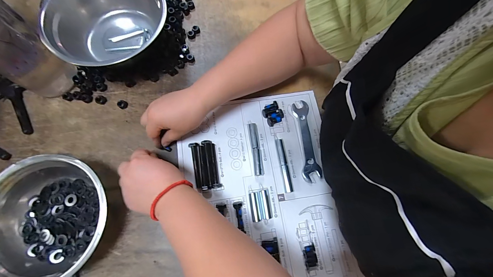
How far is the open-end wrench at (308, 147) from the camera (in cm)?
39.9
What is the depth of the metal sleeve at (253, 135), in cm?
39.6
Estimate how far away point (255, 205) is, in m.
0.357
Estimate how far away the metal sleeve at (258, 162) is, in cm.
38.4
